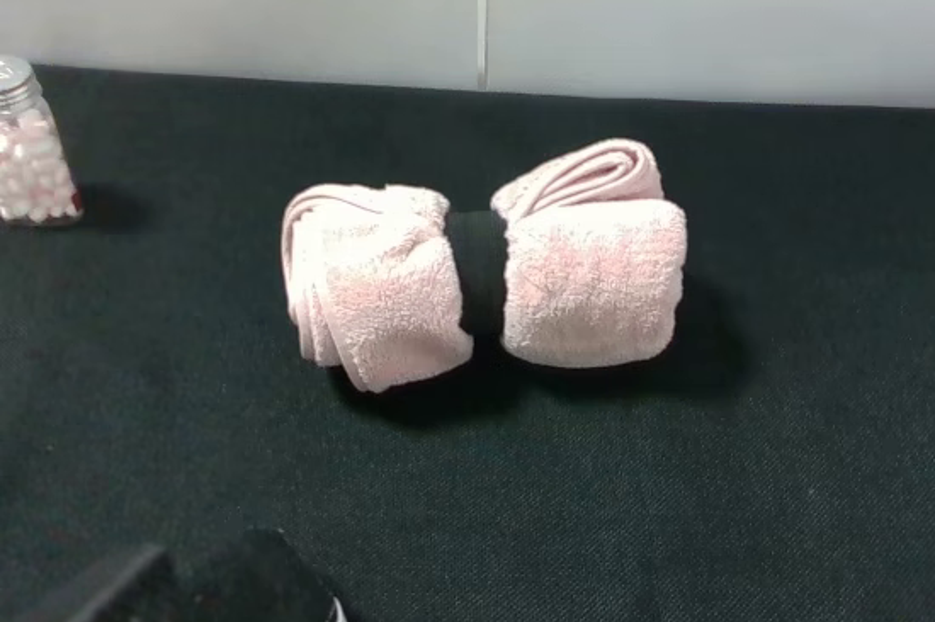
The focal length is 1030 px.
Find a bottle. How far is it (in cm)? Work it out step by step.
Location: (29, 147)
Endpoints: (41, 89), (41, 223)
Span in pixels = 223 - 89 = 134 px
Real span ≈ 7.0 cm
Distance = focal length * real span / span in pixels = 1030 * 7.0 / 134 = 53.8 cm
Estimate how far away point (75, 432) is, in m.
0.458
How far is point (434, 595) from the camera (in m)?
0.414
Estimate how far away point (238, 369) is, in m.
0.489
